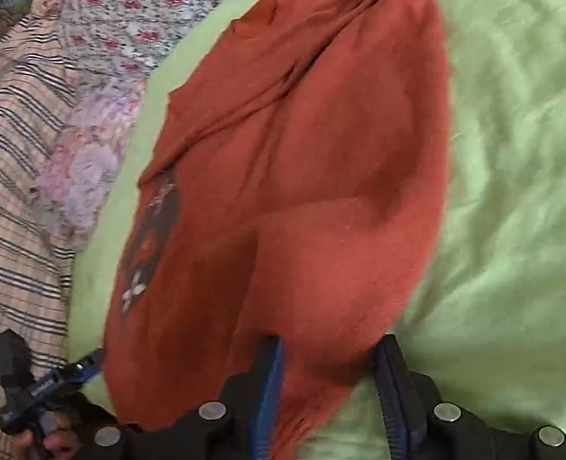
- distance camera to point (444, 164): 12 centimetres
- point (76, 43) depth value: 70 centimetres
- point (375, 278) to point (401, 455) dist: 6 centimetres
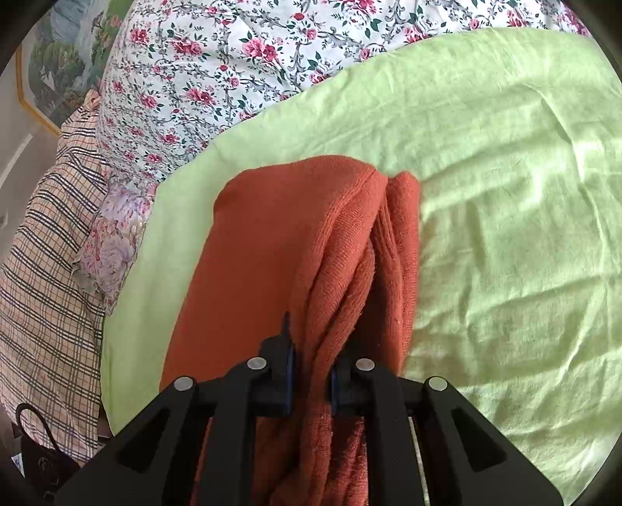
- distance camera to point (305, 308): 9 centimetres
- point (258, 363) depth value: 8 centimetres
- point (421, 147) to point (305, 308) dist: 14 centimetres
